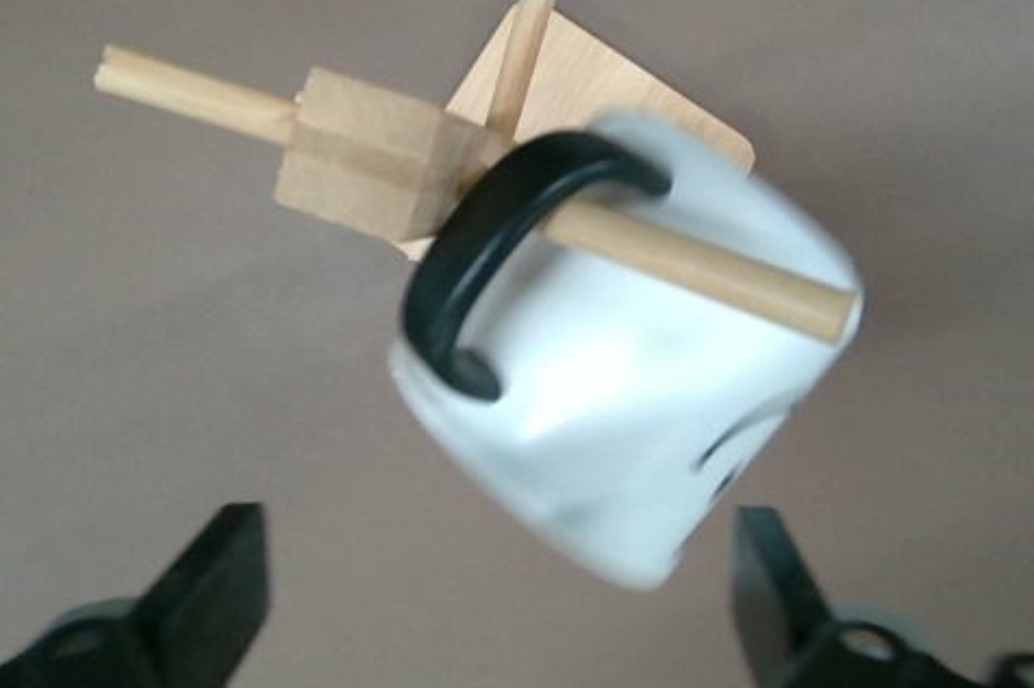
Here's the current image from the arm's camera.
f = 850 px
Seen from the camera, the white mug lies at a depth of 18.6 centimeters.
